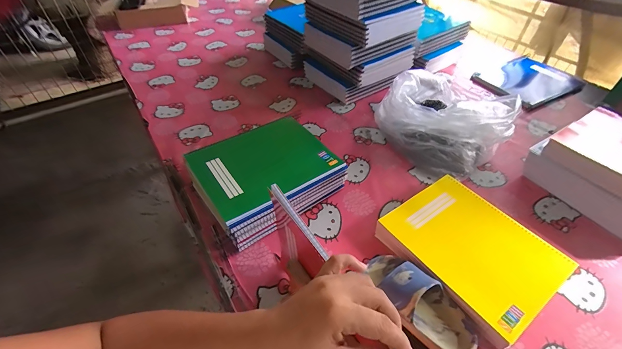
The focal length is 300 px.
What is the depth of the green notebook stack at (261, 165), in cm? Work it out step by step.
Endpoints: (209, 210), (320, 140)
Physical size ≈ 26.4 cm
Apparent size = √((320 − 209)² + (210 − 140)²) = 131 px
Depth = focal length × physical size ÷ apparent size = 300 × 26.4 ÷ 131 = 60.5 cm
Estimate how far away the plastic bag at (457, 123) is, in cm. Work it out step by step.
Endpoints: (381, 99), (510, 137)
Physical size ≈ 31.3 cm
Apparent size = √((510 − 381)² + (137 − 99)²) = 134 px
Depth = focal length × physical size ÷ apparent size = 300 × 31.3 ÷ 134 = 70.1 cm
